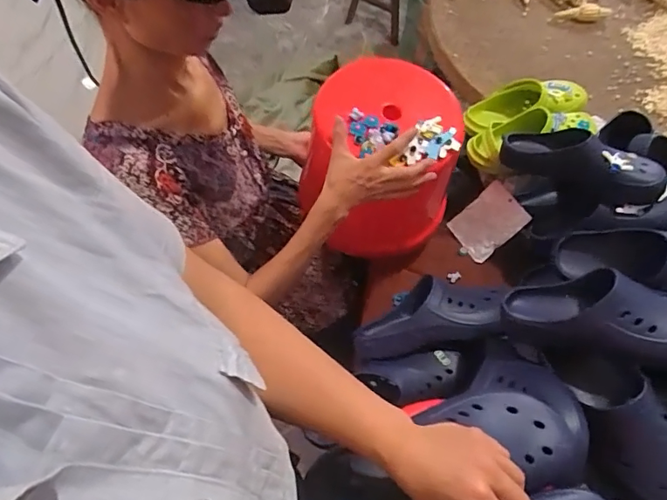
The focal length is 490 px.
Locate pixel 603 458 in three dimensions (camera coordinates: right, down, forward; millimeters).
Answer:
(350, 271, 601)

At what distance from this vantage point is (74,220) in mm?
251

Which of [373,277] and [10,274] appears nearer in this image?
[10,274]

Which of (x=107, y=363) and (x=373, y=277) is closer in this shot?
(x=107, y=363)

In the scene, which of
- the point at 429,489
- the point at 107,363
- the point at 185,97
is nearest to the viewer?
the point at 107,363

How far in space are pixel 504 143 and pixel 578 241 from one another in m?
0.232

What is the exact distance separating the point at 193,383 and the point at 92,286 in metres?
0.072

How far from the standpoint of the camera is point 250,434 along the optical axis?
312 millimetres

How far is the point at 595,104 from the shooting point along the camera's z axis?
126.4cm

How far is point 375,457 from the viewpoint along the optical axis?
44.8 centimetres

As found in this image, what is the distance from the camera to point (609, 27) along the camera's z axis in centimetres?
141.4

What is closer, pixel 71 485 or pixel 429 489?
pixel 71 485

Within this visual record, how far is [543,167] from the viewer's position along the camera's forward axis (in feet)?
2.814

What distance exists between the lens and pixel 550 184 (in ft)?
3.075

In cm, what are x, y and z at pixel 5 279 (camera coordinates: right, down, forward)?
(-12.5, 1.1, 20.4)

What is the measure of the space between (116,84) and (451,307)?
0.602 metres

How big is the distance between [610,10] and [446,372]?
4.128 feet

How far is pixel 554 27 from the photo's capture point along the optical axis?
4.636 feet

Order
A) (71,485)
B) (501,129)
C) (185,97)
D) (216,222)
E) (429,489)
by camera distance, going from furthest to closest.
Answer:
(501,129) > (216,222) > (185,97) > (429,489) > (71,485)

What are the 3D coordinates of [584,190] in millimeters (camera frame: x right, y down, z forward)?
(468, -111, 863)

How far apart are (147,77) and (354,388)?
0.501 metres

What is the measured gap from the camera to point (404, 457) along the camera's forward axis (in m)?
0.440

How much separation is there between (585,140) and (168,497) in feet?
2.618
